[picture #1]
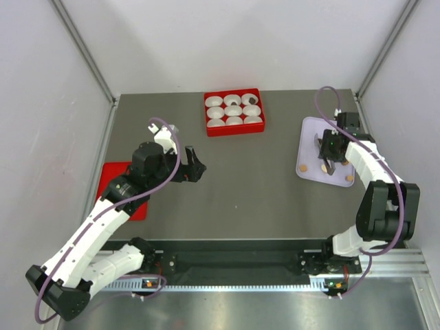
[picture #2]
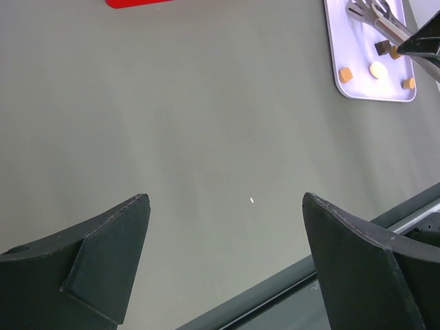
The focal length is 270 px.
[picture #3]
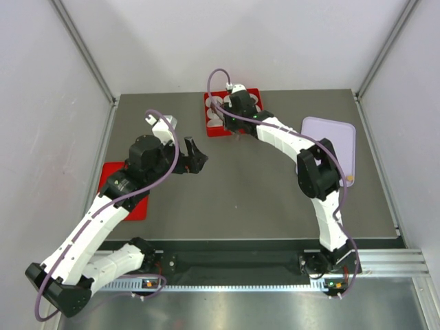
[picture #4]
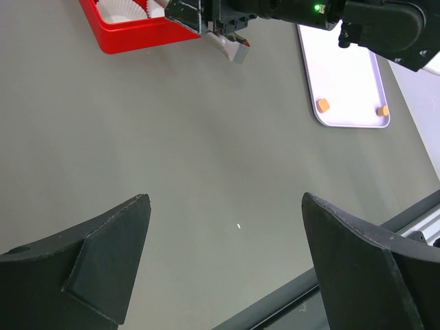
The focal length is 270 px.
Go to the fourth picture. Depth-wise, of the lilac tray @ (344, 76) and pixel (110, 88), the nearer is pixel (110, 88).
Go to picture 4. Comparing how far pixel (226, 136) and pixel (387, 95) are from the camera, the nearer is pixel (226, 136).
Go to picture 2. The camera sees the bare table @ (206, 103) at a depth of 0.401 m.
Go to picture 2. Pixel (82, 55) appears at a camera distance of 0.346 m.
